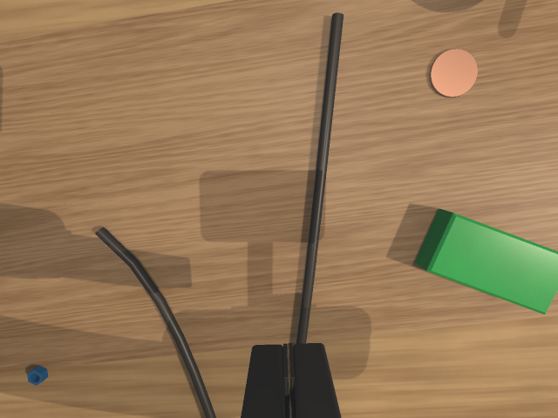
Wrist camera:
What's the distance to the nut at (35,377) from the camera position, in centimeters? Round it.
20 cm
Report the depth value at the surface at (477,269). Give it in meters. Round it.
0.16 m
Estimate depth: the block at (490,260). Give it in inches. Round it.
6 in
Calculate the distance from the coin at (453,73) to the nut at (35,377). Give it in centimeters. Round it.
31 cm
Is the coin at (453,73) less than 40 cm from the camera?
yes
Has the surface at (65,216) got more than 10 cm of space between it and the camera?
yes
